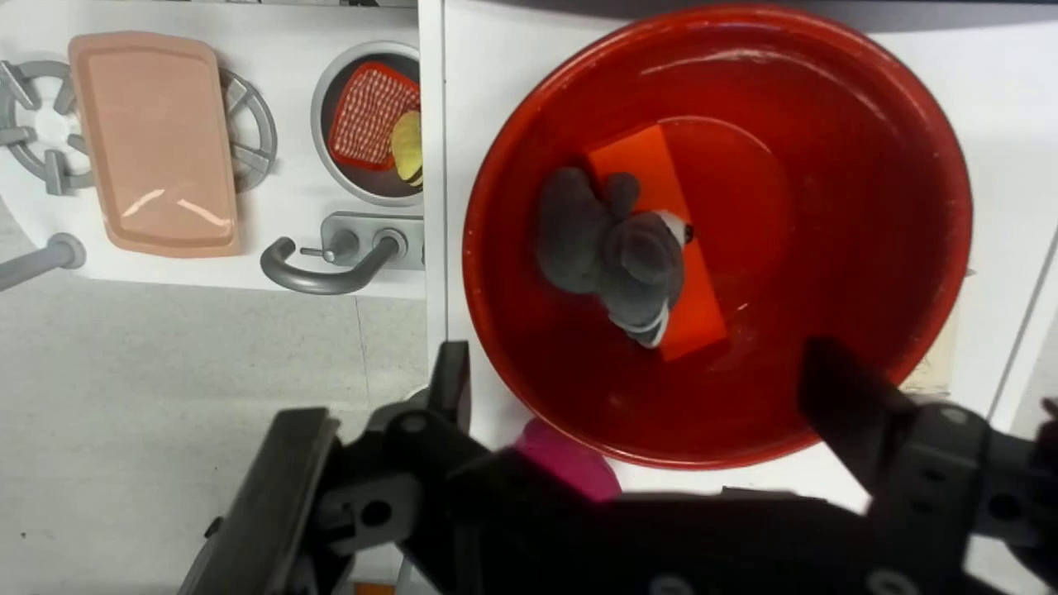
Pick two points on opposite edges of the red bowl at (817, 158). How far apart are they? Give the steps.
Real span: about 15.7 cm
Opposite edges: (507, 383), (923, 85)
Span in pixels = sqrt((923 - 507)^2 + (383 - 85)^2) = 512 px
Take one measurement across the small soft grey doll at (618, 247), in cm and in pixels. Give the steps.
Real span: about 6.3 cm
Opposite edges: (540, 194), (680, 289)
Span in pixels = sqrt((680 - 540)^2 + (289 - 194)^2) = 169 px
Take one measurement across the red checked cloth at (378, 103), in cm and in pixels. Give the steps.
Real span: about 10.5 cm
Opposite edges: (352, 164), (393, 70)
Span in pixels = sqrt((393 - 352)^2 + (164 - 70)^2) = 103 px
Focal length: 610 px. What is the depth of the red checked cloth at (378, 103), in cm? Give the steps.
Depth = focal length * real span / span in pixels = 610 * 10.5 / 103 = 62.2 cm
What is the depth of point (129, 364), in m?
1.299
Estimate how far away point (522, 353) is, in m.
0.224
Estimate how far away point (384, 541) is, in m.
0.117
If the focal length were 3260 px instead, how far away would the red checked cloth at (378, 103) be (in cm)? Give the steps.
Depth = focal length * real span / span in pixels = 3260 * 10.5 / 103 = 332.3 cm
